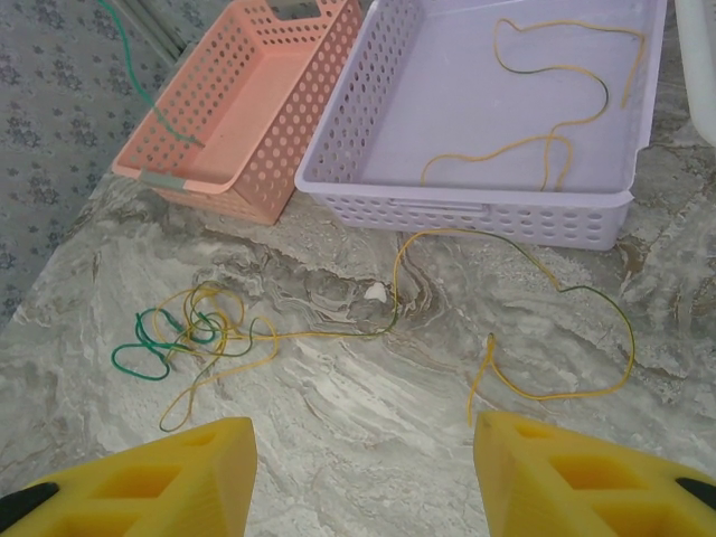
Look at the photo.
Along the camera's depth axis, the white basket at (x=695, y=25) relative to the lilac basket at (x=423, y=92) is closer.
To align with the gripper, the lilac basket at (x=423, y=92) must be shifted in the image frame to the left.
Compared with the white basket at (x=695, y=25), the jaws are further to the left in the image.
